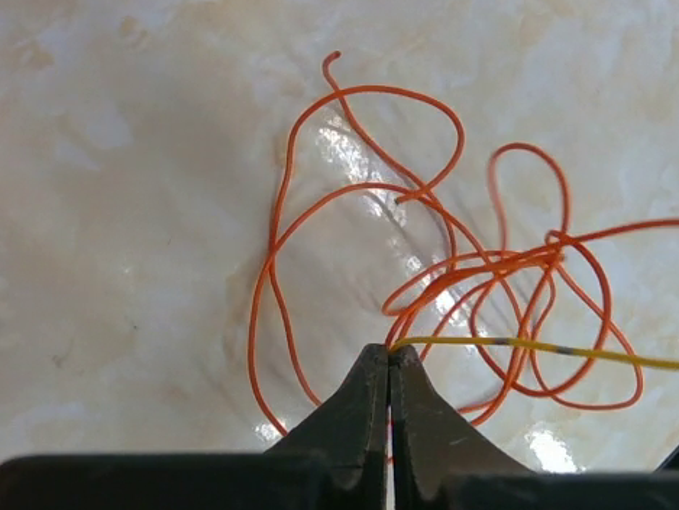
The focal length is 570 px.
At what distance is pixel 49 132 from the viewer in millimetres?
175

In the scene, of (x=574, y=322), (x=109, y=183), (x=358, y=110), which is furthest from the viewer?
(x=574, y=322)

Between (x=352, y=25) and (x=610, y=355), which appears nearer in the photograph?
(x=352, y=25)

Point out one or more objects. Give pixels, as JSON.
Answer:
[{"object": "yellow cable", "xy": [668, 364]}]

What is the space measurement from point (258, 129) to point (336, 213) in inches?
1.49

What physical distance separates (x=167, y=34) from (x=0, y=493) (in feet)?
0.569

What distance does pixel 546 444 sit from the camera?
0.226 meters

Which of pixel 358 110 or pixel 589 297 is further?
pixel 589 297

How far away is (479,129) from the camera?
213mm

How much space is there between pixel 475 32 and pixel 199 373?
0.517 feet

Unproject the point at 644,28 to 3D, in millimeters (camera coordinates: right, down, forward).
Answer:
(129, -96, 233)

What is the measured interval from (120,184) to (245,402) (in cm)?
8.0

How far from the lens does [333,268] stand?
0.654ft

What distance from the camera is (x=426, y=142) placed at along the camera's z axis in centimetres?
20.8

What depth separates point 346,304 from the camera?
20.1 centimetres

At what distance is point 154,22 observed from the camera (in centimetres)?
18.2

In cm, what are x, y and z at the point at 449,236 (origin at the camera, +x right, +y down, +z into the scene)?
(4.1, -0.7, 21.1)

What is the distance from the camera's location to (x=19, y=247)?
17.4 cm
